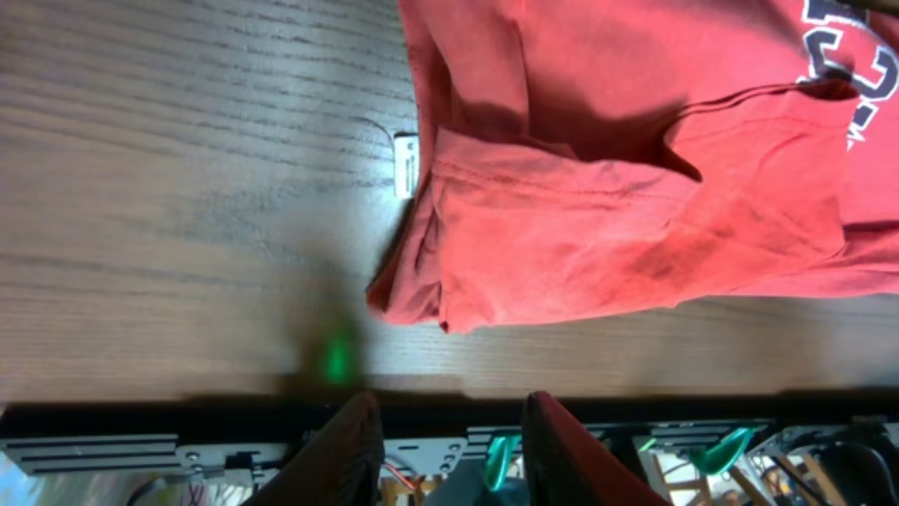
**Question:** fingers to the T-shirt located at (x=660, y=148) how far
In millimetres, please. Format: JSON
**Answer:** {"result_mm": 152}

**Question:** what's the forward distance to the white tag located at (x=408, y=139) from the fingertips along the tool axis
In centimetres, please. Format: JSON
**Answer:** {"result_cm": 12}

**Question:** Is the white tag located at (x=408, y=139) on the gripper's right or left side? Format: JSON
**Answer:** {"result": "left"}

